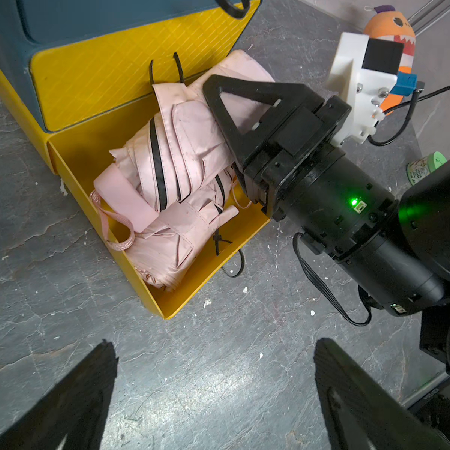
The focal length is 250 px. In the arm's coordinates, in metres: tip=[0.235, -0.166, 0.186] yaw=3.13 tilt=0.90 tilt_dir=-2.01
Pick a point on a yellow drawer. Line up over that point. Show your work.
Yellow drawer: pixel (168, 308)
Going straight down, the gripper lands at: (132, 326)
Gap right in the picture ≈ 0.016 m
Gap up in the picture ≈ 0.015 m
Picture right, in the arm's axes = (cos(yaw), sin(yaw)) = (cos(3.13), sin(3.13)) = (-1.000, 0.012)
Picture up, in the arm's axes = (-sin(yaw), cos(yaw)) = (-0.012, -1.000)
Move = gap right × picture right + gap up × picture up = 0.016 × (-1.000, 0.012) + 0.015 × (-0.012, -1.000) = (-0.016, -0.015) m
Target = tip + move = (0.235, -0.166) + (-0.016, -0.015) = (0.219, -0.181) m
Distance to move = √((-0.016)² + (-0.015)²) = 0.022 m
Lined up already (within 0.02 m)? 0.022 ≥ 0.02, so no
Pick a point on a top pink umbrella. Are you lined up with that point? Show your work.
Top pink umbrella: pixel (187, 135)
Going straight down, the gripper lands at: (132, 326)
Gap right in the picture ≈ 0.005 m
Gap up in the picture ≈ 0.125 m
Picture right, in the arm's axes = (cos(yaw), sin(yaw)) = (cos(3.13), sin(3.13)) = (-1.000, 0.012)
Picture up, in the arm's axes = (-sin(yaw), cos(yaw)) = (-0.012, -1.000)
Move = gap right × picture right + gap up × picture up = 0.005 × (-1.000, 0.012) + 0.125 × (-0.012, -1.000) = (-0.007, -0.125) m
Target = tip + move = (0.235, -0.166) + (-0.007, -0.125) = (0.228, -0.291) m
Distance to move = √((-0.007)² + (-0.125)²) = 0.125 m
Lined up (within 0.02 m)? 0.125 ≥ 0.02, so no
